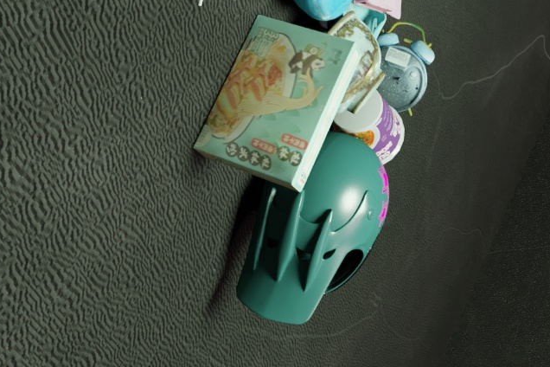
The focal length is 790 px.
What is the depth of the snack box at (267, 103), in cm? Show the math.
Opposite edges: (310, 28), (246, 171)
Physical size ~ 19.3 cm
Apparent size = sqrt((310 - 246)**2 + (171 - 28)**2) = 157 px
Distance from the camera = focal length * physical size / apparent size = 790 * 19.3 / 157 = 97.1 cm
